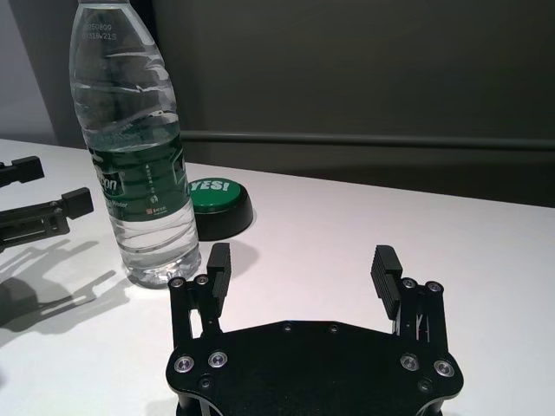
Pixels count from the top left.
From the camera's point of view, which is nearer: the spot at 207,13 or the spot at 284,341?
the spot at 284,341

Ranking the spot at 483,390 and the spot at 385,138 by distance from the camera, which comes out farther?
the spot at 385,138

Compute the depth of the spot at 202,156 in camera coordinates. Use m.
about 0.970 meters

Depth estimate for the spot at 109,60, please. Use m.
about 0.188 meters

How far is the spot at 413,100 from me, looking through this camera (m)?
about 0.809 meters

